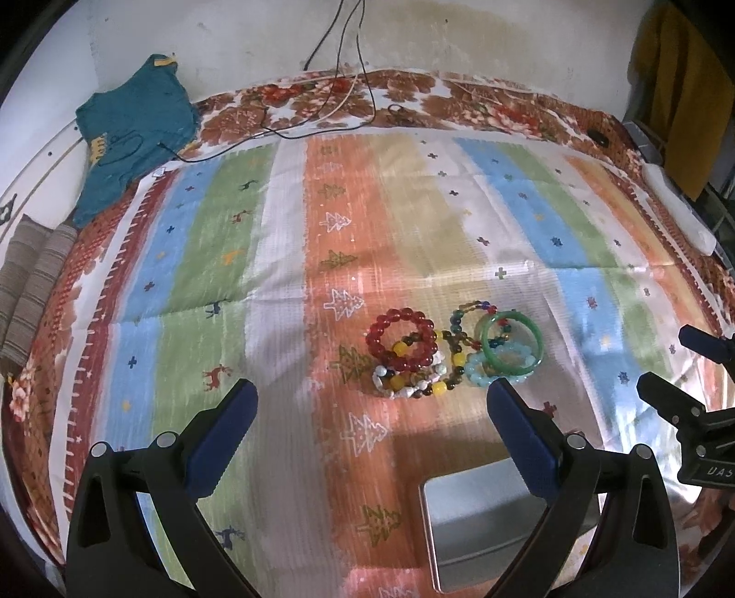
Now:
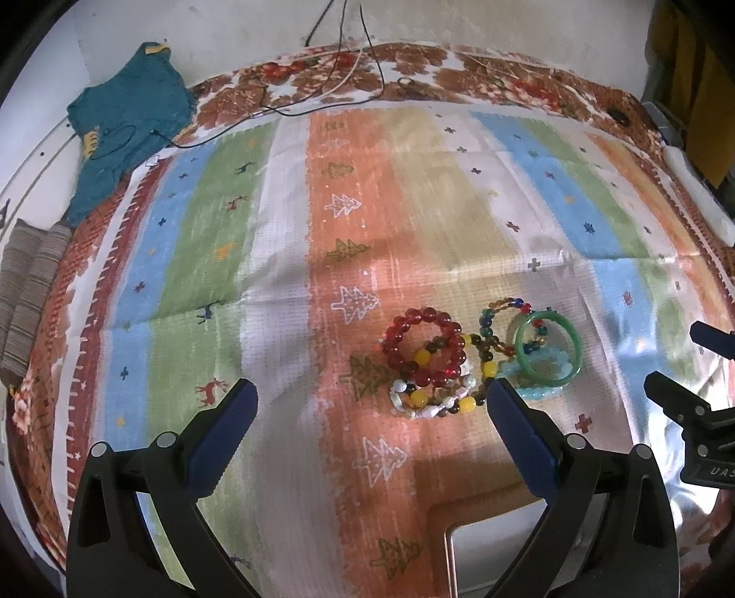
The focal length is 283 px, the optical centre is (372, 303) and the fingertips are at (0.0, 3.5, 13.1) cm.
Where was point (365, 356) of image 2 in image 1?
[352, 347]
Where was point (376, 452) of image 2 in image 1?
[361, 425]
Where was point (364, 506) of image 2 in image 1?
[349, 473]
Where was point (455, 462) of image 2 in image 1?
[430, 438]
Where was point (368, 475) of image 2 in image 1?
[353, 446]
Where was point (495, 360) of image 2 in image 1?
[464, 353]
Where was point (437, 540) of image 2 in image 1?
[415, 510]
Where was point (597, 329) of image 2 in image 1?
[560, 328]
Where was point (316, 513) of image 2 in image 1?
[307, 478]
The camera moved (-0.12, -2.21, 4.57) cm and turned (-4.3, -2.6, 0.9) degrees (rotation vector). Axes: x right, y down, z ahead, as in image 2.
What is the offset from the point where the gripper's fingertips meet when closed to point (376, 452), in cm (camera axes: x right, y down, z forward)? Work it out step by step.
In image 1: (361, 425)
Lens distortion: too large to triangulate
Depth by eye ≈ 18.9 cm
Right of the camera ≈ 0.3 cm
Down from the camera ≈ 11.0 cm
From the fingertips = (right, down, depth) − fingertips = (0.3, 11.0, 18.9) − (0.0, 3.5, 13.1) = (0.3, 7.5, 5.8) cm
Is that point where the fingertips would close? no
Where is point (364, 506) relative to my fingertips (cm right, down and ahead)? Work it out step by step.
In image 1: (349, 473)
Lens distortion: too large to triangulate
Depth by eye ≈ 16.6 cm
Right of the camera ≈ -0.6 cm
Down from the camera ≈ 14.7 cm
From the fingertips = (right, down, depth) − fingertips = (-0.6, 14.7, 16.6) − (0.0, 3.5, 13.1) = (-0.6, 11.2, 3.5) cm
Is that point where the fingertips would close? no
